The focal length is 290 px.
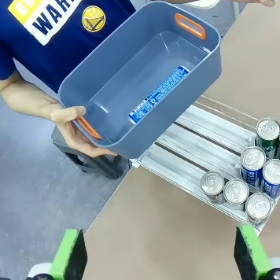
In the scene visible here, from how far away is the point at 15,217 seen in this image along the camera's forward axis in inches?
77.06

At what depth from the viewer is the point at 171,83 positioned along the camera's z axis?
1.659 feet

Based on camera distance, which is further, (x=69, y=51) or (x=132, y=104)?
(x=69, y=51)

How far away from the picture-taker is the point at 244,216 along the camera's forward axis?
606mm

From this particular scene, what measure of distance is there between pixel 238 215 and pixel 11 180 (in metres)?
1.98

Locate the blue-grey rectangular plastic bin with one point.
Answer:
(144, 86)

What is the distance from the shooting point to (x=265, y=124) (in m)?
0.55

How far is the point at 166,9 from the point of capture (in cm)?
53.6

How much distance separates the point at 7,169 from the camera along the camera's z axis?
7.167 ft

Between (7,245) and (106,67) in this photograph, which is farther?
(7,245)

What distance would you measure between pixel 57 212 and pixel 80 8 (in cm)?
154.8

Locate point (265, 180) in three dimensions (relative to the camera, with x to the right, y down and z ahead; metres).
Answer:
(0.241, 0.078, 0.507)

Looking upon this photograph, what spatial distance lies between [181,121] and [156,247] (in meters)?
0.34

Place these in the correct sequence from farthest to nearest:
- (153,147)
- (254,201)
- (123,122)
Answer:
1. (153,147)
2. (123,122)
3. (254,201)

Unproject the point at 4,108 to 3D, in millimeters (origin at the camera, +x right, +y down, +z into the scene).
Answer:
(-1320, -301, 2534)

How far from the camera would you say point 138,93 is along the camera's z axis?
58.1cm

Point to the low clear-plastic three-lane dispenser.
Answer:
[182,149]

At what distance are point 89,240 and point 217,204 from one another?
35.7cm

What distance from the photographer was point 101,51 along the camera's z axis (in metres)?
0.55
